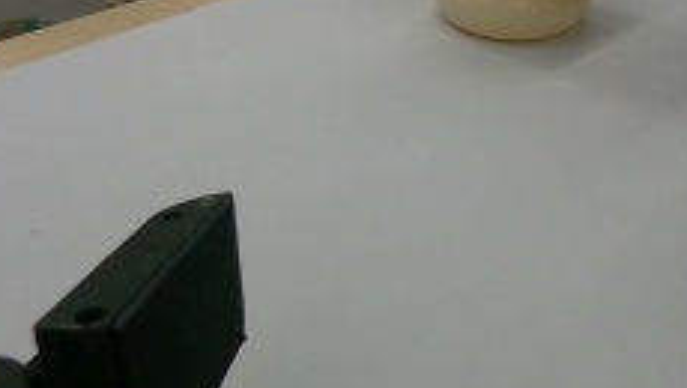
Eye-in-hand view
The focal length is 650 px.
1. Which is farther out, the point at 106,61 or the white tabletop located at 419,216?
point at 106,61
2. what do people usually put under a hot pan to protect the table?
A trivet
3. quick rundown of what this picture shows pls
A black gripper finger reaches in at the lower left over a mostly empty white surface, with the rounded bottom of a cream-coloured object at the top edge and a strip of light wood-toned edging at the upper left.
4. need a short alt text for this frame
Dark gripper finger above a plain white surface with a pale rounded object partly in view.
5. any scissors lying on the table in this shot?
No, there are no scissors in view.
